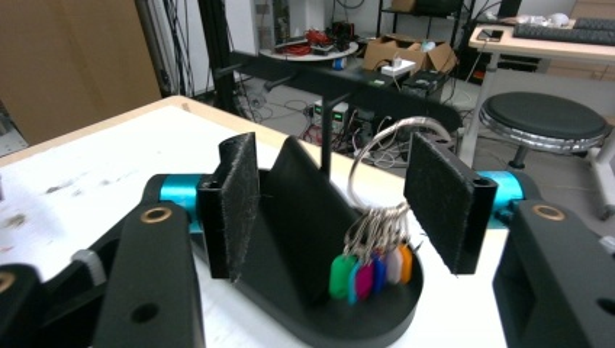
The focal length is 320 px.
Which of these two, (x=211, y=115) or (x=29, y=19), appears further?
(x=29, y=19)

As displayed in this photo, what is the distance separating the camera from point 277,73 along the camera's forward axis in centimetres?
31.7

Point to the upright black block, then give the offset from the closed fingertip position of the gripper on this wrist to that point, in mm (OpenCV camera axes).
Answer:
(308,218), offset (-8, 38, 221)

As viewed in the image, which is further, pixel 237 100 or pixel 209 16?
pixel 237 100

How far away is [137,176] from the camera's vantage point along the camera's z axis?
0.494 m

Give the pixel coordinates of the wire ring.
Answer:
(385, 155)

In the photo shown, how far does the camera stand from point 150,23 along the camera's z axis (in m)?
1.862

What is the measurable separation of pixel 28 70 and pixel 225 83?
959mm

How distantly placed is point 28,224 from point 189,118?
33.8 cm

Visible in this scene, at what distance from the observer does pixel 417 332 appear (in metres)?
0.284

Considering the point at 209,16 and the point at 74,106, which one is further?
the point at 74,106

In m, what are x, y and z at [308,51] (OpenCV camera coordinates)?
(0.012, -1.186, 3.025)

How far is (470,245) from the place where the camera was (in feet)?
0.275

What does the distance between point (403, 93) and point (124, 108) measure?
2057 mm

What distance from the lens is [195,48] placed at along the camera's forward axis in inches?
71.60

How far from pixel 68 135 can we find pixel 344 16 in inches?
138.20

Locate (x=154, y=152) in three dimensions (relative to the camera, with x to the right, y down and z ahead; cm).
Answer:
(-26.8, -3.8, 55.1)

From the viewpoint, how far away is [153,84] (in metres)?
1.981

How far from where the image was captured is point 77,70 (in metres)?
1.651
